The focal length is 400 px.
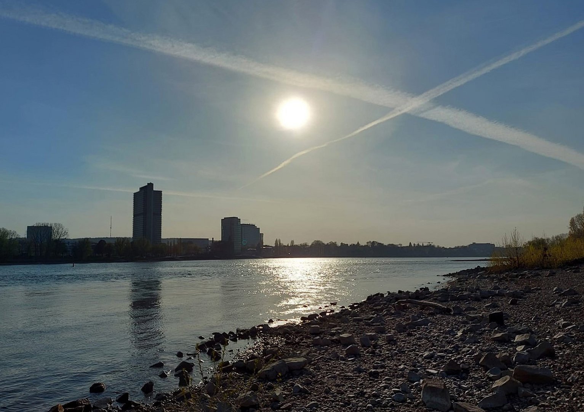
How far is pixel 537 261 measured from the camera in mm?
40125

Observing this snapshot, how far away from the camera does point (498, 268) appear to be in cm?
4388

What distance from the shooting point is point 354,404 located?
25.6 feet

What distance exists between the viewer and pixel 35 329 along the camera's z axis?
69.4 ft

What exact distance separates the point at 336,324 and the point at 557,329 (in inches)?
362

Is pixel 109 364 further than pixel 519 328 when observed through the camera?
Yes

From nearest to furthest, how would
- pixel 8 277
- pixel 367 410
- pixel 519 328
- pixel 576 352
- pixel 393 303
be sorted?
pixel 367 410, pixel 576 352, pixel 519 328, pixel 393 303, pixel 8 277

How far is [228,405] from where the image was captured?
7.79 meters

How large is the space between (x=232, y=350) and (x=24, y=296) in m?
31.7

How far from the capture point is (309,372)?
10367mm

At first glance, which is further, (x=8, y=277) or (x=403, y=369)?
(x=8, y=277)

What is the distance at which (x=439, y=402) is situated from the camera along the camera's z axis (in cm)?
712

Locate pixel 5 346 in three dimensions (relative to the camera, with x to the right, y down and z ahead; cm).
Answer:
(-1233, 604, 1742)

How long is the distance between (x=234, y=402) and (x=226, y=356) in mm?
6231

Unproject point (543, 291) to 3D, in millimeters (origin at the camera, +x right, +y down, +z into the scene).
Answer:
(13465, 4567, 21719)

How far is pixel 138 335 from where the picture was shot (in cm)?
1912

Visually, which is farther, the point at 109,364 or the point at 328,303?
the point at 328,303

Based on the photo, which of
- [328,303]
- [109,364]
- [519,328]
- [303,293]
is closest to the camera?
[519,328]

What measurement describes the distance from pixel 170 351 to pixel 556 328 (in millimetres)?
13337

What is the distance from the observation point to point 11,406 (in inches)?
422

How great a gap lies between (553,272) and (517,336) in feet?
82.4

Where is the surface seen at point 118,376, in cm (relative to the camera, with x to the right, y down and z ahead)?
(-557, 547, 1299)

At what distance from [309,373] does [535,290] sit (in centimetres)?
1783
